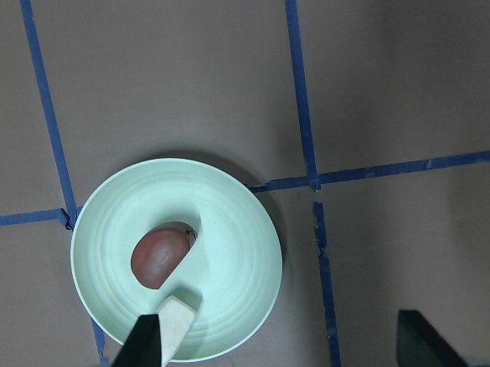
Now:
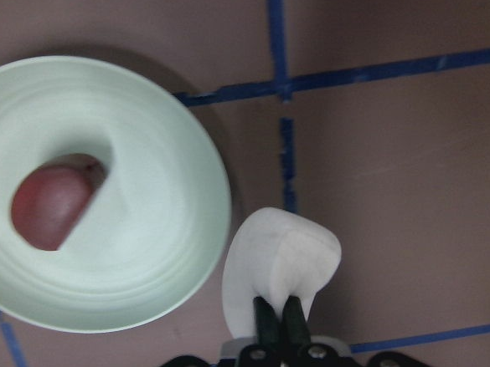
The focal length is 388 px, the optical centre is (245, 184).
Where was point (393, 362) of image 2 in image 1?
on the gripper
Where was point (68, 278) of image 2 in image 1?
hidden
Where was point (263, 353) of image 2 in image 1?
on the gripper
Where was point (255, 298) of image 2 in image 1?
on the gripper
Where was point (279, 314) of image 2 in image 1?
on the gripper
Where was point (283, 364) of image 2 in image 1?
on the gripper
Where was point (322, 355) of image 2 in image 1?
on the gripper
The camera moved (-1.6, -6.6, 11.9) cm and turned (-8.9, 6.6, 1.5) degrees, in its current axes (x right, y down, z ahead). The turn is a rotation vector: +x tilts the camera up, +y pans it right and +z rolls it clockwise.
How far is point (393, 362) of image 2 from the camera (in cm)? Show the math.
Match in image 1: it moves with the camera, so can't triangulate
Depth ≈ 10.5 cm
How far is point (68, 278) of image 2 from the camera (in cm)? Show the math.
Match in image 1: hidden, so can't triangulate
Depth ≈ 30.1 cm
